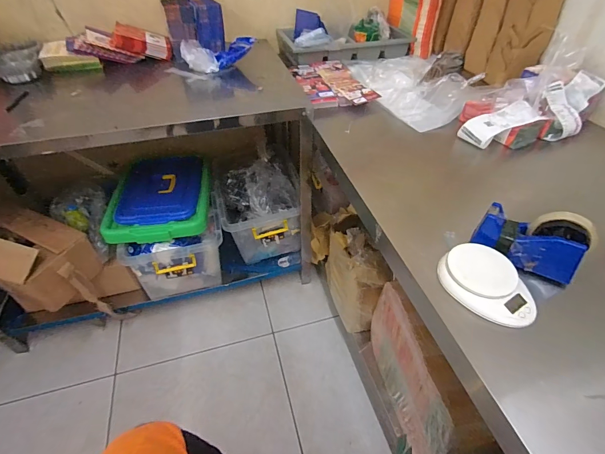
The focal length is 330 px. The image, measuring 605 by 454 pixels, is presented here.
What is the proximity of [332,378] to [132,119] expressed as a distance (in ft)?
4.097

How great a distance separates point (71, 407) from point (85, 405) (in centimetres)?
4.8

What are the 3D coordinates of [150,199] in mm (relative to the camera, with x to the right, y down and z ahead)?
(-600, -107, 1286)

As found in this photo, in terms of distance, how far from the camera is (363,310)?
1.114 metres

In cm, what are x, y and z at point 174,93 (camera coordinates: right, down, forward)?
(-49.4, -51.7, 125.8)

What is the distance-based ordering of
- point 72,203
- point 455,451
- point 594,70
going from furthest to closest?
point 72,203
point 594,70
point 455,451

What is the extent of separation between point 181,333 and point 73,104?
94.9cm

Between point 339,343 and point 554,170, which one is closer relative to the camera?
point 554,170

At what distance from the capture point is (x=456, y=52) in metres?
1.307

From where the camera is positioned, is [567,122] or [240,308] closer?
[567,122]

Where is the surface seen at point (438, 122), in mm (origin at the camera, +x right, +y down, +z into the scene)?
(402, -309, 962)

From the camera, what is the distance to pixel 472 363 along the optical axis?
467 millimetres

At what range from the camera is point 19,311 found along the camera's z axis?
130.5cm

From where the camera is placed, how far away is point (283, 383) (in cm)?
121.0

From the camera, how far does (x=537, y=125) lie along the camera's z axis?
0.860 m

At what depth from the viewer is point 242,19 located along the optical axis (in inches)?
52.73

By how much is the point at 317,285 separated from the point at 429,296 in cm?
101.0

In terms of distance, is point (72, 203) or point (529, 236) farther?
point (72, 203)

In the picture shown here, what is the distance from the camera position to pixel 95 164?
1456 millimetres

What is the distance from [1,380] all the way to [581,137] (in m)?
2.157

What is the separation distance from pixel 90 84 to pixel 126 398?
114.5 centimetres

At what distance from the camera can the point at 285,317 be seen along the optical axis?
141.2 centimetres

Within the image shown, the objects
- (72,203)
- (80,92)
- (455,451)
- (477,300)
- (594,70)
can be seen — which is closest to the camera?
(477,300)
